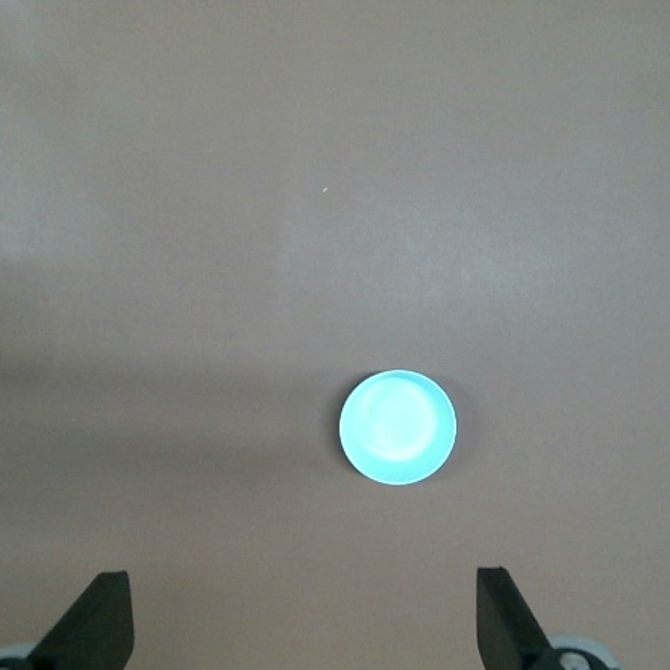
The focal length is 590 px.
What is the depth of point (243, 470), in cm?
65.0
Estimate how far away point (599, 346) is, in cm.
62.9
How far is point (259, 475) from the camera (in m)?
0.651
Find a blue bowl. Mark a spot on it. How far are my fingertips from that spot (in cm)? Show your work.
Where the fingertips would meet: pixel (304, 579), depth ≈ 16.4 cm
Blue bowl: pixel (397, 423), depth ≈ 63.2 cm
Forward = object depth - fingertip depth = 63.2 - 16.4 = 46.8 cm
Right of the fingertips ≈ 6.9 cm
Down from the fingertips ≈ 0.2 cm
Distance = √(forward² + right² + down²) = √(46.8² + 6.9² + 0.2²) = 47.3 cm
